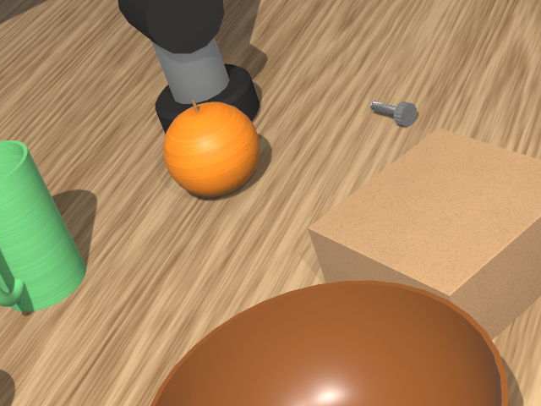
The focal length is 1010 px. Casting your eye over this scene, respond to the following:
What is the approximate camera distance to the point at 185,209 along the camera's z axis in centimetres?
80.6

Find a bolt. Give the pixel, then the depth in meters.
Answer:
(399, 112), 0.800 meters

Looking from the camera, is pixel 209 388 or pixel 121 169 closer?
pixel 209 388

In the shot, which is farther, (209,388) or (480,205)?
(480,205)

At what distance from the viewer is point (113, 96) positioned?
1015 mm

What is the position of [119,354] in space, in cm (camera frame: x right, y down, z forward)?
(-10.2, 10.3, 68.2)

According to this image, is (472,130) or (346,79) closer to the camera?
(472,130)

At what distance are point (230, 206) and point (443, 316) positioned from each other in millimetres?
291

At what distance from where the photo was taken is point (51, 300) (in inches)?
29.49

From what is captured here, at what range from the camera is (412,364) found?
1.825ft

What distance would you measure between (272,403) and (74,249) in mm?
253

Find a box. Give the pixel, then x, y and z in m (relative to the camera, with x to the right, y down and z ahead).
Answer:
(461, 227), at (0.113, 0.014, 0.601)

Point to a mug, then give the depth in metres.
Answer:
(13,227), 0.711 metres

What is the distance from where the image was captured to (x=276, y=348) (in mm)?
577

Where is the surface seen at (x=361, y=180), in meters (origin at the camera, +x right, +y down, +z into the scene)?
(0.069, -0.017, 0.768)

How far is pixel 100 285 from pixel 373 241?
0.787 feet

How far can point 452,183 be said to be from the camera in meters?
0.638

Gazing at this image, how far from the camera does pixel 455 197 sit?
626mm

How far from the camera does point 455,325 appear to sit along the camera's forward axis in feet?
1.724

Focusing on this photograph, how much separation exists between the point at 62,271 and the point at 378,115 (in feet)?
0.946
